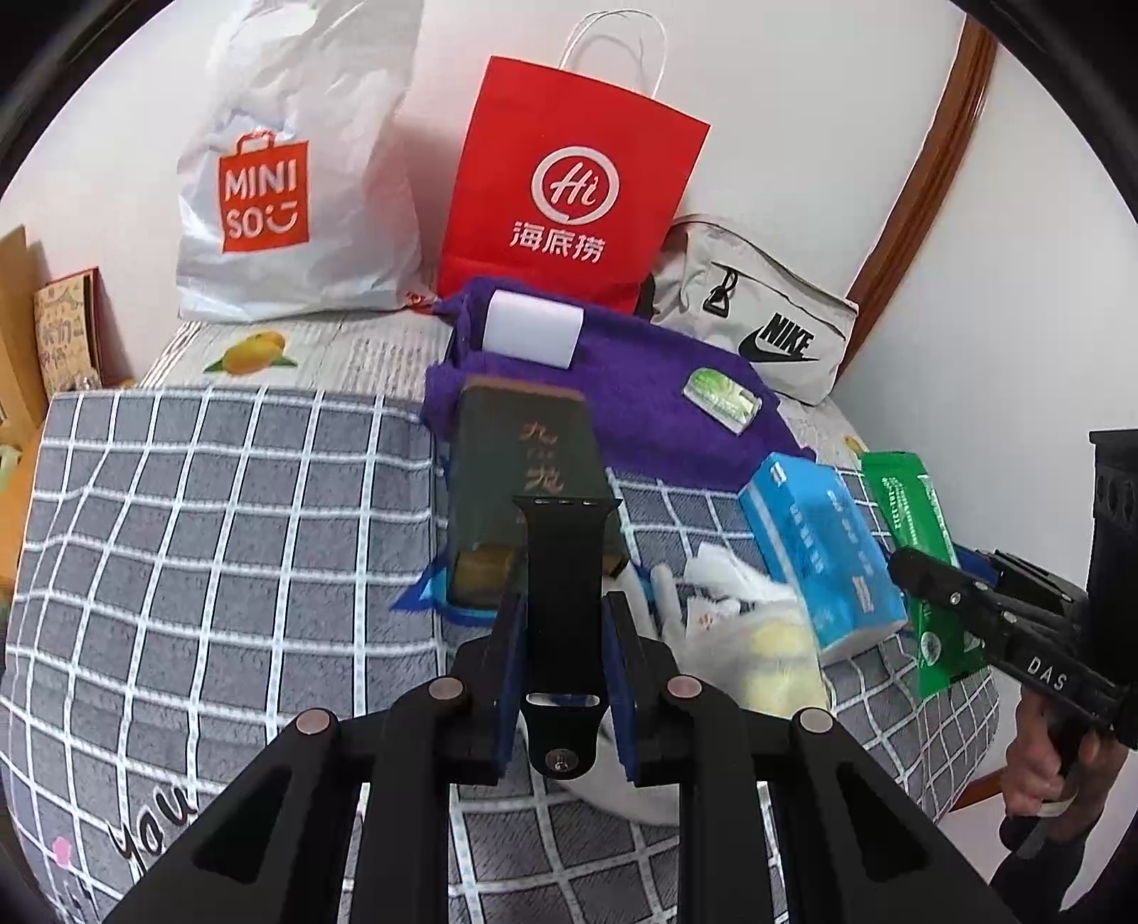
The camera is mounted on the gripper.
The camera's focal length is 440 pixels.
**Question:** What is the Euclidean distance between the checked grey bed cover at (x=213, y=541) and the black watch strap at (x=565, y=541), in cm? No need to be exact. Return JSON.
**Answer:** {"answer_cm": 21}

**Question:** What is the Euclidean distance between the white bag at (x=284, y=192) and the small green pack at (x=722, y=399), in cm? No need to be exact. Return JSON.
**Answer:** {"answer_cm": 43}

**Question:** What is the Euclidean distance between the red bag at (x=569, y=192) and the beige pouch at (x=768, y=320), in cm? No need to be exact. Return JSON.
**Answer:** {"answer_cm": 29}

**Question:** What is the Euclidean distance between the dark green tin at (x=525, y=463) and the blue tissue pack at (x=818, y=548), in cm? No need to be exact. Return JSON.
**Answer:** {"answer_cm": 20}

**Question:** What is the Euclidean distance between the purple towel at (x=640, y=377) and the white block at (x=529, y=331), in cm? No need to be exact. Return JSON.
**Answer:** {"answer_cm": 13}

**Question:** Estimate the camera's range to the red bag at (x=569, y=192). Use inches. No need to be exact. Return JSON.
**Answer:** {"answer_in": 14}

